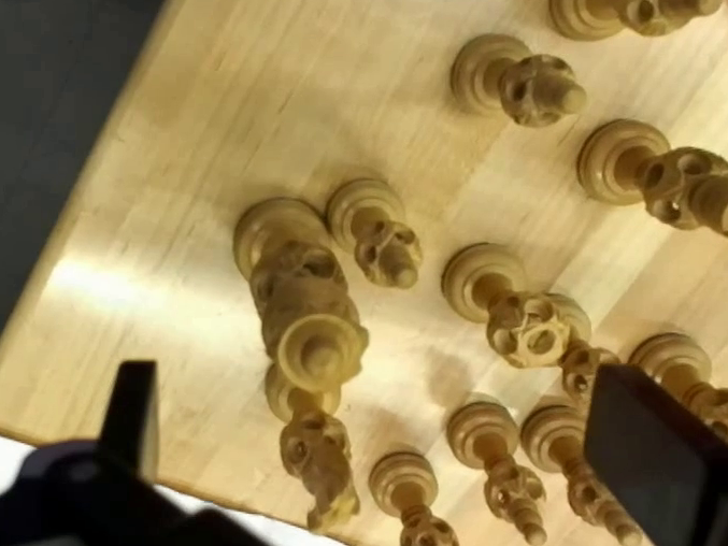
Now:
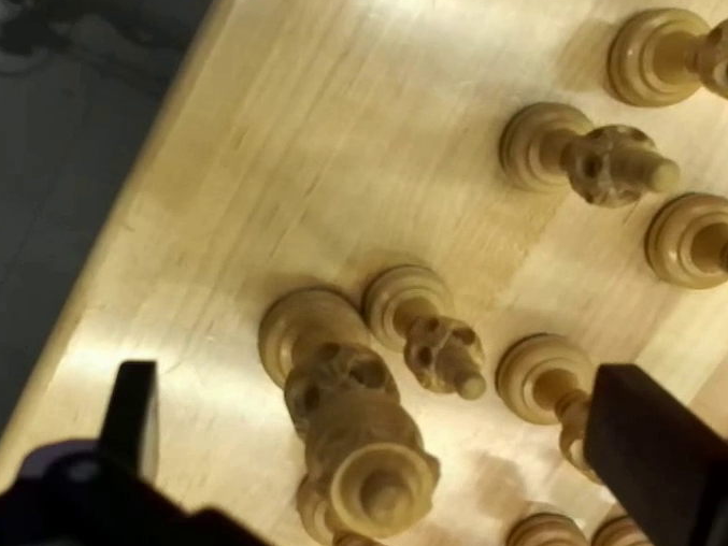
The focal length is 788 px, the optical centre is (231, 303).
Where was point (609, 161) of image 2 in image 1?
[532, 86]
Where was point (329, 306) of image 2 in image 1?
[296, 213]
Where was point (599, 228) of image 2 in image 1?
[537, 149]
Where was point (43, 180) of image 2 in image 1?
[44, 103]
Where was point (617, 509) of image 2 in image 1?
[546, 401]
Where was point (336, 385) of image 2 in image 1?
[291, 273]
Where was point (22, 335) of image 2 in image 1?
[23, 257]
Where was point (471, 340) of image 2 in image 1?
[411, 240]
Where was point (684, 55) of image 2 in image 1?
out of view
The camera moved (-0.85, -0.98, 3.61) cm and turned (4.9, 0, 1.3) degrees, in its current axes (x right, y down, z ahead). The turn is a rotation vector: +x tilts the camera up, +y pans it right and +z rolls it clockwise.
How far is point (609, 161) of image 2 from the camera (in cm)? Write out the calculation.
Same point in image 1: (532, 86)
Lens distortion: small
Without the rotation = (532, 86) rotated by (-4.9, 0, -1.3) degrees = (522, 150)
Shift in x = 522 - 609 = -87 px
Pixels from centre = 522 - 231 = 291 px
Depth = (focal length * move right - pixels from centre * move ahead) / shift = (788 * (-0.85) - 291 * 3.61) / (-87) = (-669.8 - 1050.51) / (-87) = -1720.31 / (-87) = 19.8 cm
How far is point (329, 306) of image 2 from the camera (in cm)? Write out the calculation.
Same point in image 1: (296, 213)
Lens distortion: small
Without the rotation = (296, 213) rotated by (-4.9, 0, -1.3) degrees = (294, 279)
Shift in x = 294 - 329 = -35 px
Pixels from centre = 294 - 231 = 63 px
Depth = (focal length * move right - pixels from centre * move ahead) / shift = (788 * (-0.85) - 63 * 3.61) / (-35) = (-669.8 - 227.43) / (-35) = -897.23 / (-35) = 25.6 cm
